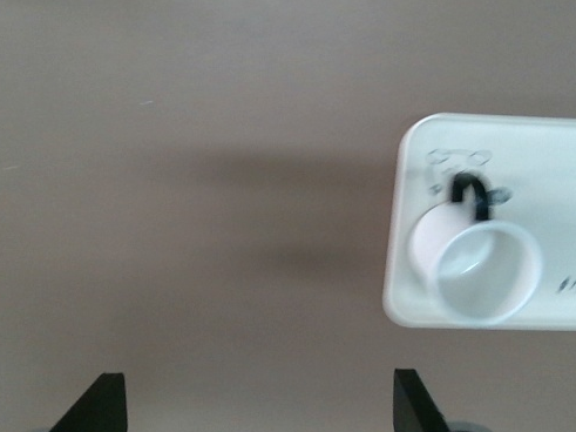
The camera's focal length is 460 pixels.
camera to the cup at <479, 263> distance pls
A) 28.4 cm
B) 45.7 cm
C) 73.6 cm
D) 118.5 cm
B
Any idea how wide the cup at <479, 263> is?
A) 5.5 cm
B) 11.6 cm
B
